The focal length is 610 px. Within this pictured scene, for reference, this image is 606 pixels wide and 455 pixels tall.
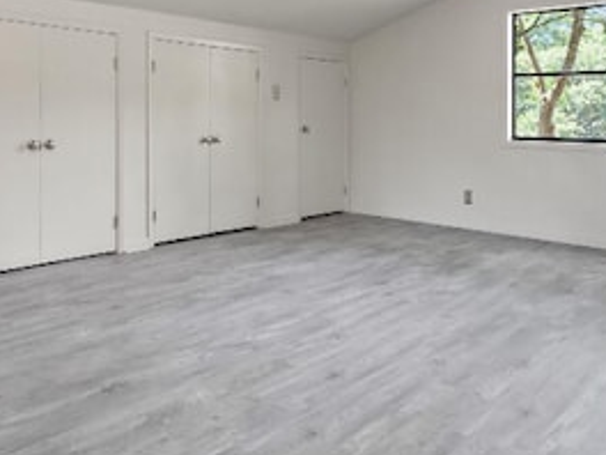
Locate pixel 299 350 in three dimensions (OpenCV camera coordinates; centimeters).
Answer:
(-3, 60, 328)

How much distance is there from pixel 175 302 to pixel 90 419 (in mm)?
1533

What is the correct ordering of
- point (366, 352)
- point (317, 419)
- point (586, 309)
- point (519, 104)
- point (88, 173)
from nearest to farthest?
1. point (317, 419)
2. point (366, 352)
3. point (586, 309)
4. point (88, 173)
5. point (519, 104)

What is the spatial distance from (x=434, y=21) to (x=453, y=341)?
4224mm

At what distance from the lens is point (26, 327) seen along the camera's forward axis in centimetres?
351

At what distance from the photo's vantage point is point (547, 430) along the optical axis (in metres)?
2.56

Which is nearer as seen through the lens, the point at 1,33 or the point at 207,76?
the point at 1,33

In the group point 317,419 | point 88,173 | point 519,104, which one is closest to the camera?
point 317,419

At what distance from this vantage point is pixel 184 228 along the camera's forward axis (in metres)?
5.92

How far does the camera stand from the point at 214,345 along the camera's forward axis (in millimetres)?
3309

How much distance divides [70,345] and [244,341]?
35.7 inches

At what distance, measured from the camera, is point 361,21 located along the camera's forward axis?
666 cm

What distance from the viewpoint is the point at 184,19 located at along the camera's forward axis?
5534 mm

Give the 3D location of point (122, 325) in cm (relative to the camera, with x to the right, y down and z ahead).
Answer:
(-104, 53, 359)

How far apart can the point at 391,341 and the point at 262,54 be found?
3.95 metres

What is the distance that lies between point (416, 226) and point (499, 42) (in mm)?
2119

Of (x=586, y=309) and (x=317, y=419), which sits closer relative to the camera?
(x=317, y=419)

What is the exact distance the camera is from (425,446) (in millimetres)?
2417

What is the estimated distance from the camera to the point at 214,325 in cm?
362

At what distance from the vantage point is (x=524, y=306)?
4.09 meters

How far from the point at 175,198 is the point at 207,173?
1.47 ft

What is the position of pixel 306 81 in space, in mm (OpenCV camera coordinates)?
(26, -1719, 6943)

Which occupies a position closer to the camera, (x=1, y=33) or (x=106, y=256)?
(x=1, y=33)
